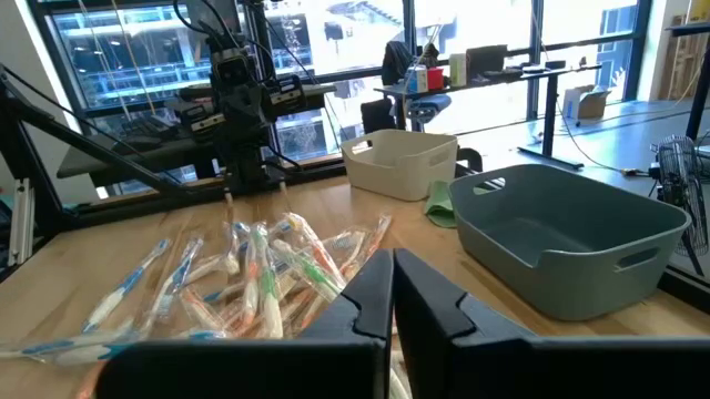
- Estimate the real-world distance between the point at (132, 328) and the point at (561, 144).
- 3.83 m
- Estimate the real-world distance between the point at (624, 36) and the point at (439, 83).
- 3.46 m
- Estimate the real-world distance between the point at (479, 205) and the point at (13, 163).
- 0.75 m
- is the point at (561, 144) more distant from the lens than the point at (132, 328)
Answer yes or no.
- yes
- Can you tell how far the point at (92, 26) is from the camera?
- 3.07 m
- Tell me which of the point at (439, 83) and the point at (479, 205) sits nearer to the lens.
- the point at (479, 205)
